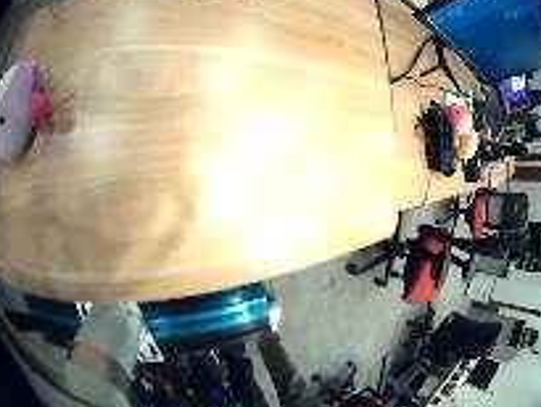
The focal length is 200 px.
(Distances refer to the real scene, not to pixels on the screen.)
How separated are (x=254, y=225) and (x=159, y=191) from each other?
13.0 centimetres

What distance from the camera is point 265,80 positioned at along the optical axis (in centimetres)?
25.1

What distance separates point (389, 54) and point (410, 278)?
1077 millimetres

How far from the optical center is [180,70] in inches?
8.48

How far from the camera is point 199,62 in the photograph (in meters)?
0.220

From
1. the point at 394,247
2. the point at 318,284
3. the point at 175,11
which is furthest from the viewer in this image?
the point at 394,247

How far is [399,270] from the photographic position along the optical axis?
1463 millimetres

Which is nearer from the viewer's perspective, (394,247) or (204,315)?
(204,315)

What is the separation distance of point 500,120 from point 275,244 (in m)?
1.485

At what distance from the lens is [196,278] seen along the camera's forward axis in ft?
0.873

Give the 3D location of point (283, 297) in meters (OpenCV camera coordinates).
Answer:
(0.053, 0.531, 1.096)

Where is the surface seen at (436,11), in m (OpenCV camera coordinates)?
(0.360, -0.442, 0.202)

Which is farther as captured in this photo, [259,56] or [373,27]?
[373,27]

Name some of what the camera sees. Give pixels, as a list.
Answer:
- blue screen (492, 19)

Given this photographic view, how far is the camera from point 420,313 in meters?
1.765

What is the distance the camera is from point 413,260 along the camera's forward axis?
2.980ft

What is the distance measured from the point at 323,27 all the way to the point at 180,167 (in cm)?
33.5

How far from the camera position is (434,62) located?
44.4 cm
